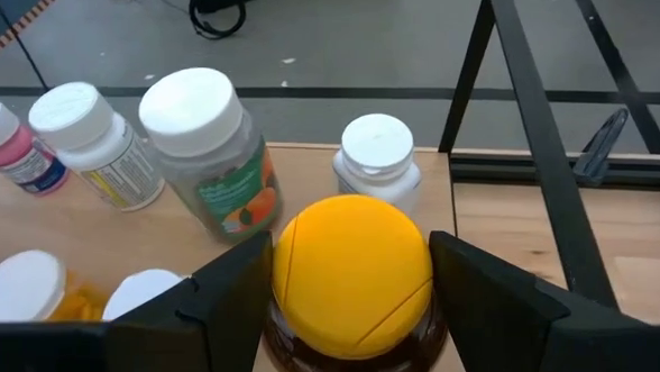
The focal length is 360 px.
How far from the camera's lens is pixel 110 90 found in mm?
1814

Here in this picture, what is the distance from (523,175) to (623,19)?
205.5cm

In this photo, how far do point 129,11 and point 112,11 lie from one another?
0.420ft

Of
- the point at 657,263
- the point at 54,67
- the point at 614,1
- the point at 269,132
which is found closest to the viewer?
the point at 657,263

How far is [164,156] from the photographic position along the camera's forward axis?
0.620 feet

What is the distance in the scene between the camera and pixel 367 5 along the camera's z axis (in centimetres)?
199.9

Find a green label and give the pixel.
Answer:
(234,191)

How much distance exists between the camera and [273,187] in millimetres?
244

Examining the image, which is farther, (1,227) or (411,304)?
(1,227)

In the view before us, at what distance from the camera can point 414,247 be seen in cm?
10.0

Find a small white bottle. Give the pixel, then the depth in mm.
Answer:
(378, 156), 195 mm

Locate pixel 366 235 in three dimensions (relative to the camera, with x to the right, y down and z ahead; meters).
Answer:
(0.010, 0.013, 0.100)

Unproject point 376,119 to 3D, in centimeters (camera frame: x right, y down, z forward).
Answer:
(2.6, -3.8, 20.9)

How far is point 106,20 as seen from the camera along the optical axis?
2.189 meters

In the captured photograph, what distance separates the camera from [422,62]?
169.5 cm

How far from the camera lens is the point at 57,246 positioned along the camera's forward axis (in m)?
0.275

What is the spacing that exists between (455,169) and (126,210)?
0.278 meters

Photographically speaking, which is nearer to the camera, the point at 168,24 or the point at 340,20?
the point at 340,20

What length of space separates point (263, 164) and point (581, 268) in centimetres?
16.6

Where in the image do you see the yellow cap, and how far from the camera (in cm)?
(350,271), 9.5 cm
